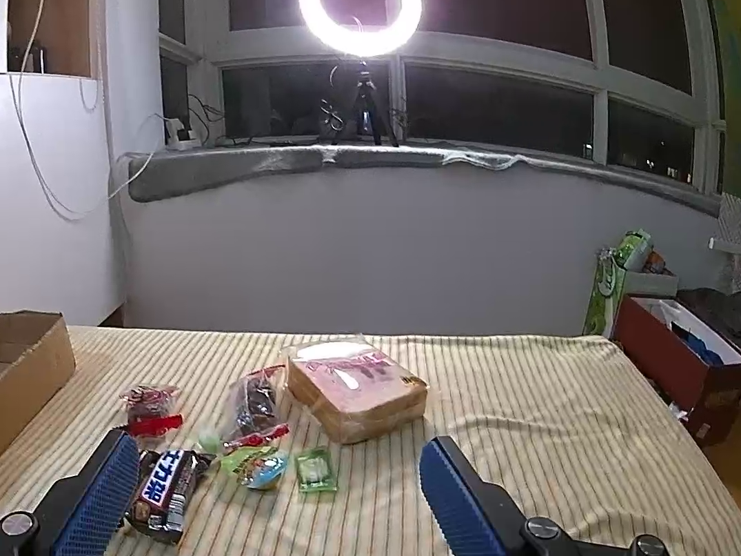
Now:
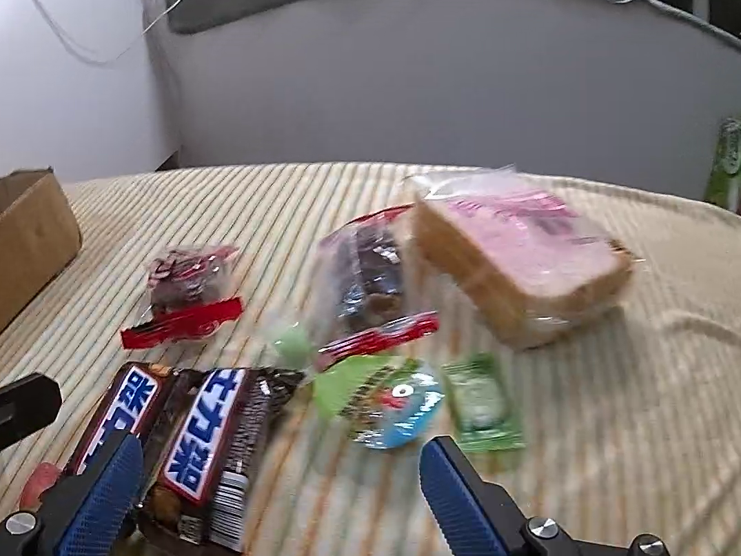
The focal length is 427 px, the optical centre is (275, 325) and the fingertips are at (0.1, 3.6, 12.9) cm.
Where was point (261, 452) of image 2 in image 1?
[192, 490]
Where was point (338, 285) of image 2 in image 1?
[237, 410]
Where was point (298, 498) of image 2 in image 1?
[211, 513]
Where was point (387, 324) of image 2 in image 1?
[262, 431]
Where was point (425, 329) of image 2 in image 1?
[282, 432]
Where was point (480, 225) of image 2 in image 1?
[322, 376]
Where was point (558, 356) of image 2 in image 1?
[370, 446]
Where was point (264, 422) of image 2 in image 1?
[193, 477]
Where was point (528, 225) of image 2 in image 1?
[354, 373]
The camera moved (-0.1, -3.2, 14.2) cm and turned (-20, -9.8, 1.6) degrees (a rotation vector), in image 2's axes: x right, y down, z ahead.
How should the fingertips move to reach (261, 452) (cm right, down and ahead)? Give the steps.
In image 1: (192, 490)
Lens distortion: too large to triangulate
Depth ≈ 14.2 cm
Right of the camera ≈ -0.5 cm
Down from the camera ≈ 4.4 cm
From the fingertips = (right, down, depth) − fingertips = (-0.5, 4.4, 14.2) − (0.1, 3.6, 12.9) = (-0.6, 0.8, 1.3) cm
Is that point where the fingertips would close? maybe
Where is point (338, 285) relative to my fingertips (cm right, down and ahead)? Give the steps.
In image 1: (237, 410)
Lens distortion: too large to triangulate
Depth ≈ 18.5 cm
Right of the camera = (x − centre x) × depth ÷ focal length = (338 − 275) × 18.5 ÷ 427 = 2.7 cm
Down from the camera = (y − centre y) × depth ÷ focal length = (285 − 325) × 18.5 ÷ 427 = -1.7 cm
From the fingertips = (right, down, depth) − fingertips = (2.7, -1.7, 18.5) − (0.1, 3.6, 12.9) = (2.6, -5.3, 5.6) cm
Is that point where the fingertips would close? no
